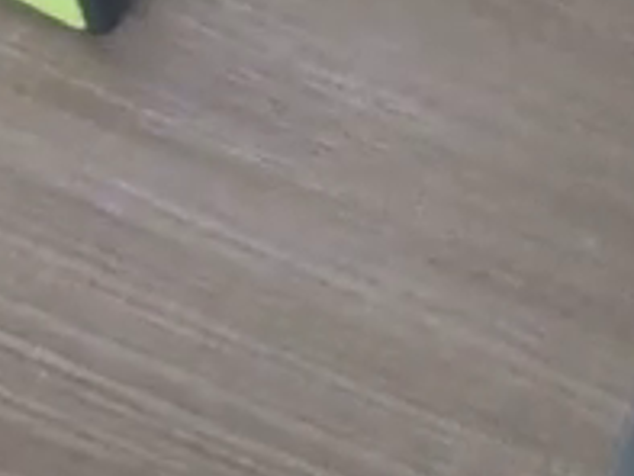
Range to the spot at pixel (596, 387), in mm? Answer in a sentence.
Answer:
It's roughly 298 mm from the lens.
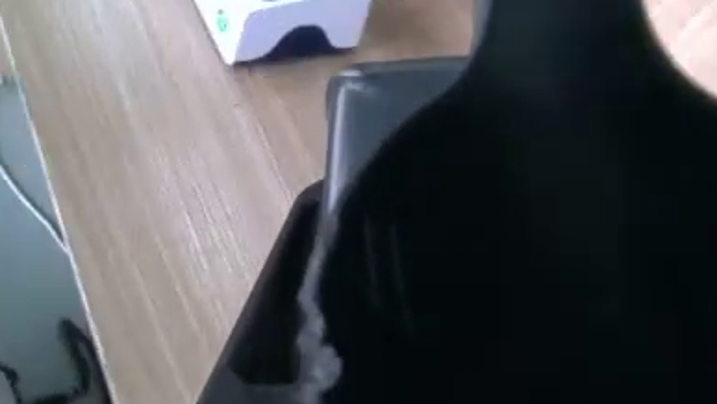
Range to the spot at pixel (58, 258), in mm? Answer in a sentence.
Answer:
It's roughly 1064 mm from the lens.
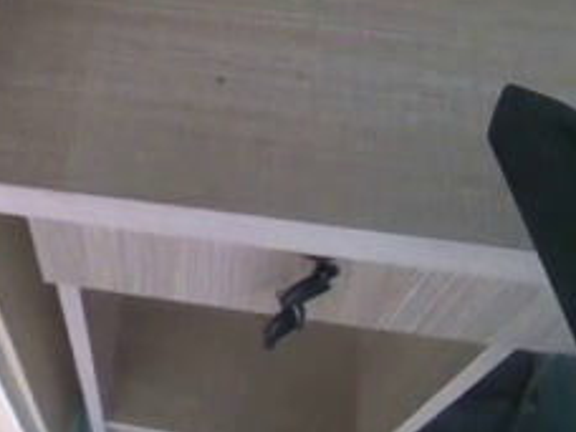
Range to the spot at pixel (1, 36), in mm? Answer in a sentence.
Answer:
It's roughly 380 mm from the lens.
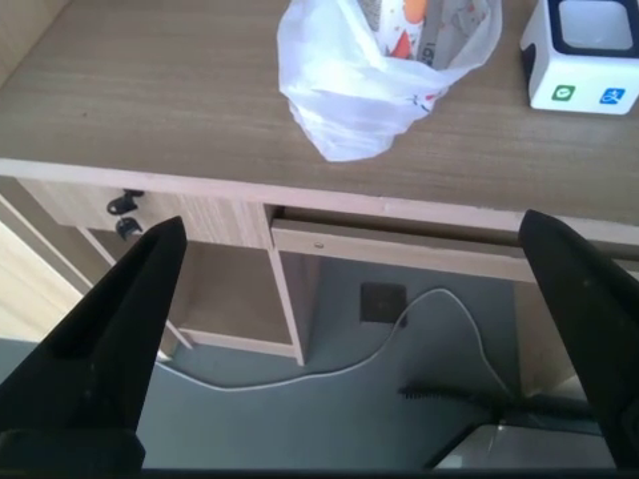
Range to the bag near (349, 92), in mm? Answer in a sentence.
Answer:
It's roughly 355 mm from the lens.
